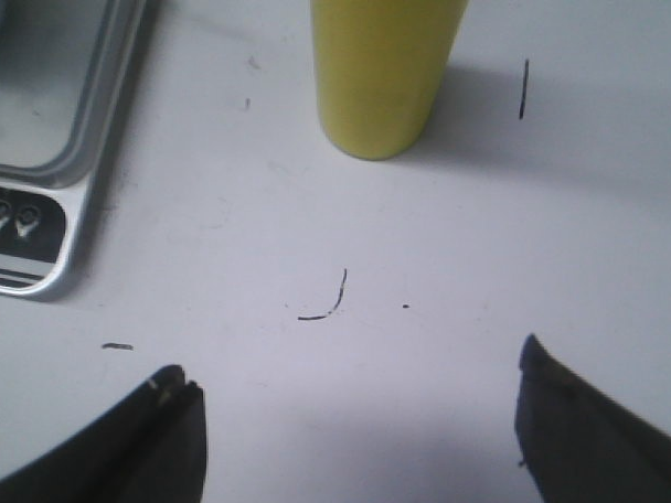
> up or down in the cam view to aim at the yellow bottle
up
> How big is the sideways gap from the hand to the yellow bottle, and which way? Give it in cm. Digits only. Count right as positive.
+1.0
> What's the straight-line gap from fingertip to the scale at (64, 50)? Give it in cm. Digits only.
24.9
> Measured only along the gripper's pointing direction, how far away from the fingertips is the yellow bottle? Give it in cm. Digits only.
11.7
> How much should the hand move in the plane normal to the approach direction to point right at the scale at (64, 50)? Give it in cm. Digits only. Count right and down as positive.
[-14.4, -6.9]
